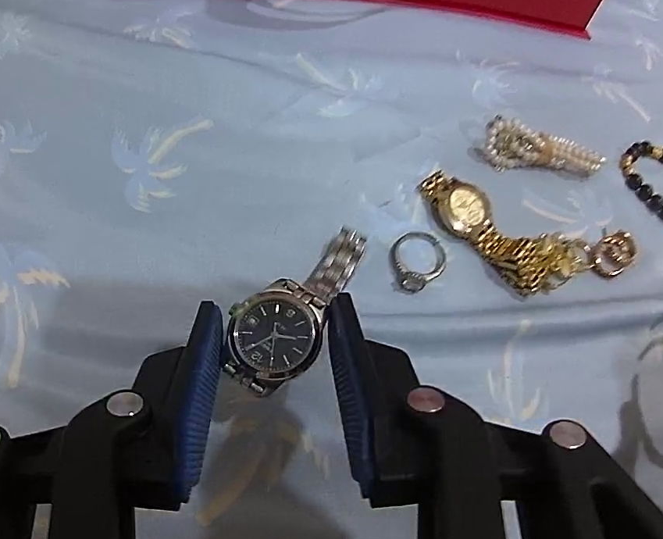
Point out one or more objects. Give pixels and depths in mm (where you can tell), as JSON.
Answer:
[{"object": "silver watch", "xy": [276, 336], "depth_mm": 127}, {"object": "silver ring", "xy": [418, 258]}, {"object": "gold watch", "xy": [460, 205], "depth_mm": 183}]

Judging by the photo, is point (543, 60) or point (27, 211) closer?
point (27, 211)

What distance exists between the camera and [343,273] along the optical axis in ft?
0.55

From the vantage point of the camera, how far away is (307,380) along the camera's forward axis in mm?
154

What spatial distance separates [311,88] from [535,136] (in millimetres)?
106

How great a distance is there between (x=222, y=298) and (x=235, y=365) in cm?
4.2

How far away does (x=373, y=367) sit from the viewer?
0.301ft

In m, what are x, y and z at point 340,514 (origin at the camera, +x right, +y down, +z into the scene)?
(0.005, 0.076, 0.136)

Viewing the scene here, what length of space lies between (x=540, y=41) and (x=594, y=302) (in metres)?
0.17

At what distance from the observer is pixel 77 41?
0.687 ft

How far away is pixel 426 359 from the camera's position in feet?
0.53

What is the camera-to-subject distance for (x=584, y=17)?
0.855 feet

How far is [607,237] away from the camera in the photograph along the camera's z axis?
0.633 feet

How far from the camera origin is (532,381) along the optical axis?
16.2cm

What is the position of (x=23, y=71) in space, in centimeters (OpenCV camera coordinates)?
(-15.9, -9.8, 19.5)

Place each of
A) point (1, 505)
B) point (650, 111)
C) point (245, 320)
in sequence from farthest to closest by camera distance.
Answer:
point (650, 111) → point (245, 320) → point (1, 505)

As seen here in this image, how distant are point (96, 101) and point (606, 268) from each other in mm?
242

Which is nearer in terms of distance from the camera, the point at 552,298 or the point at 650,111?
the point at 552,298
